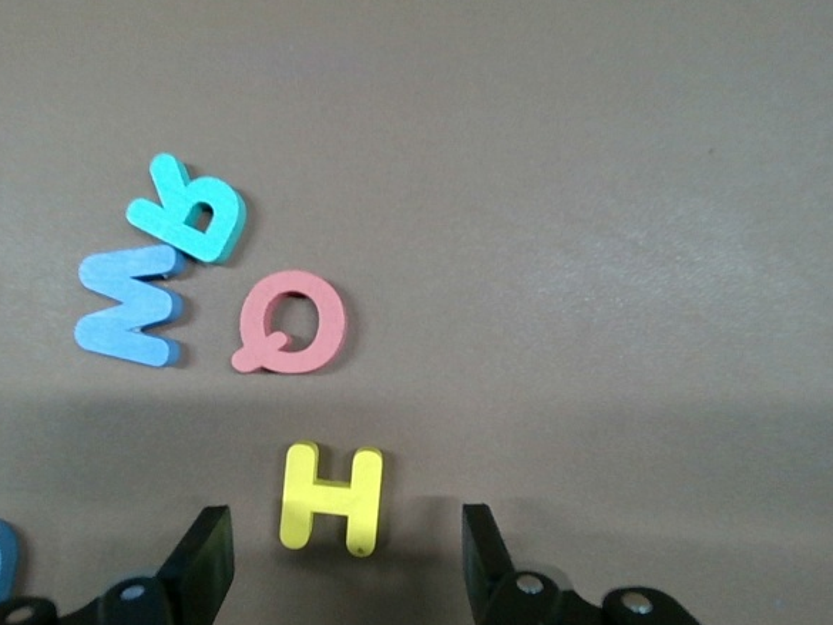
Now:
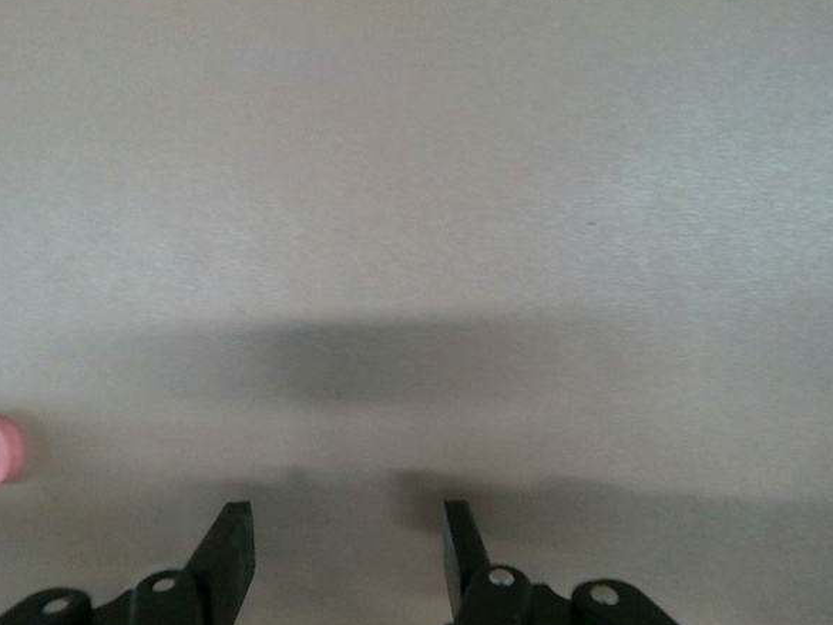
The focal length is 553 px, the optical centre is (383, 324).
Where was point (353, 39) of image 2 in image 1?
out of view
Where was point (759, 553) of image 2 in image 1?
out of view
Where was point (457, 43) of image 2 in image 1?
out of view
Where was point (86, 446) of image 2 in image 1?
[459, 318]
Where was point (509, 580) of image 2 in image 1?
on the gripper
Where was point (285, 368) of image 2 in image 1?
[771, 218]
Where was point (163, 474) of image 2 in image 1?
[582, 354]
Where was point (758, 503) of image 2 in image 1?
out of view
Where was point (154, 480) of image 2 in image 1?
[567, 362]
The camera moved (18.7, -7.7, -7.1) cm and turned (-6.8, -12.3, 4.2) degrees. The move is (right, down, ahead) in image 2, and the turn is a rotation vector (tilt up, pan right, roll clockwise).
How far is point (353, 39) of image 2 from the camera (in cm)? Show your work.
In image 1: out of view, so can't triangulate
Estimated depth ~ 19.1 cm
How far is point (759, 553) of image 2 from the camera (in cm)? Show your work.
In image 1: out of view, so can't triangulate
Estimated depth ~ 16.6 cm
